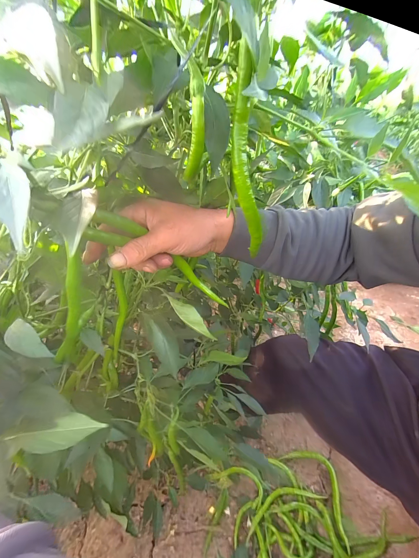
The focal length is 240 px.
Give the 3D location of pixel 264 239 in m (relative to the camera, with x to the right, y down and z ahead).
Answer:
(0.073, -0.052, 0.311)

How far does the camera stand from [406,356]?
43.2 centimetres

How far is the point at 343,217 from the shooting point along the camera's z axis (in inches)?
13.20

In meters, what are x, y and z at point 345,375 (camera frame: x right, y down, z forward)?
(0.253, 0.179, 0.437)

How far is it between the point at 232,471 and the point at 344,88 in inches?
39.72

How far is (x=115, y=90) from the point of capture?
0.476 ft

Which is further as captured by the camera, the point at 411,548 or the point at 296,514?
the point at 296,514

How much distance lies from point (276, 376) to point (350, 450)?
17.1cm

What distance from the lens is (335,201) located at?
395 mm

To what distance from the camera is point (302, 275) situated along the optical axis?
0.348 meters

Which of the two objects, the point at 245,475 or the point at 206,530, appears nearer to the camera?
the point at 206,530

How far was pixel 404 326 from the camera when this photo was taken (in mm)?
983

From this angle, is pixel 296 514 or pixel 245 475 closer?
pixel 296 514

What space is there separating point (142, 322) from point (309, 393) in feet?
1.182

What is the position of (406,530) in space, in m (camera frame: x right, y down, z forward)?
(0.432, 0.551, 0.515)

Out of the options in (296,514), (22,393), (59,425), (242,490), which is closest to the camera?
(59,425)

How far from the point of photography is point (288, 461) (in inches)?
27.54

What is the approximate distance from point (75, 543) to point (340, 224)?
969mm

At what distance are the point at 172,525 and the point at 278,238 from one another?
76.8 cm

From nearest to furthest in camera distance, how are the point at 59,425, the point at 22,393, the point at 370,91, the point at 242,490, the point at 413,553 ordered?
the point at 59,425 → the point at 22,393 → the point at 370,91 → the point at 413,553 → the point at 242,490

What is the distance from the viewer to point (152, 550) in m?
0.572

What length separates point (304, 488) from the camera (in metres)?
0.632

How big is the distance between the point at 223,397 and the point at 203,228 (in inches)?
12.80
